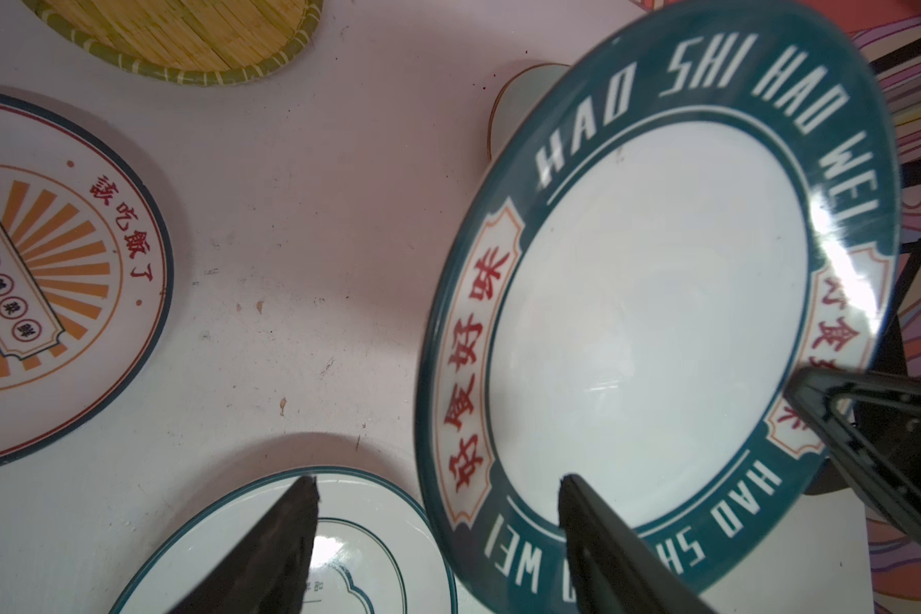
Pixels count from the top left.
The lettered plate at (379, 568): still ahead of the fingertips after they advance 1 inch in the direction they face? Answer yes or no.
Yes.
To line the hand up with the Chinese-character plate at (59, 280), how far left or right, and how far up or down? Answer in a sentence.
You point straight at the Chinese-character plate at (59, 280) after moving 8.2 inches left and 0.5 inches up.
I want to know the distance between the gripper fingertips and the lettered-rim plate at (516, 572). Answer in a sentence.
The straight-line distance between the gripper tips and the lettered-rim plate at (516, 572) is 1.7 inches.
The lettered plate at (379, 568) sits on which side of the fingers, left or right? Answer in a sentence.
The lateral correction needed for the lettered plate at (379, 568) is to the left.
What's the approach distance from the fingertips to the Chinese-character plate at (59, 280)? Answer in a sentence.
The approach depth from the fingertips to the Chinese-character plate at (59, 280) is about 4.4 inches.
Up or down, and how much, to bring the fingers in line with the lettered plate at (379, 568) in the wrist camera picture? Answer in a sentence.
According to the wrist camera, the lettered plate at (379, 568) sits relative to the claw's center line at 6.6 inches down.
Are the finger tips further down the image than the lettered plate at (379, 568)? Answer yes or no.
No.
